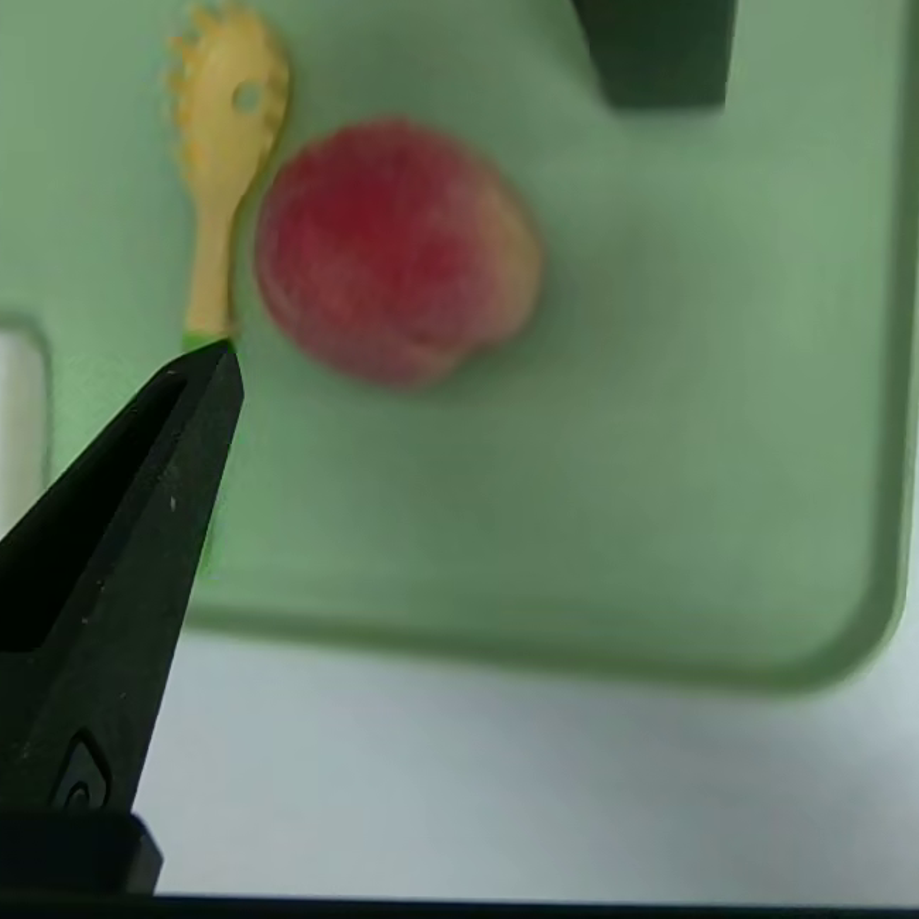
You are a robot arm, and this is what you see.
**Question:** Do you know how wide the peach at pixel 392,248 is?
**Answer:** 2.7 inches

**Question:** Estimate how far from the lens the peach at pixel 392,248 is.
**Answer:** 8.4 inches

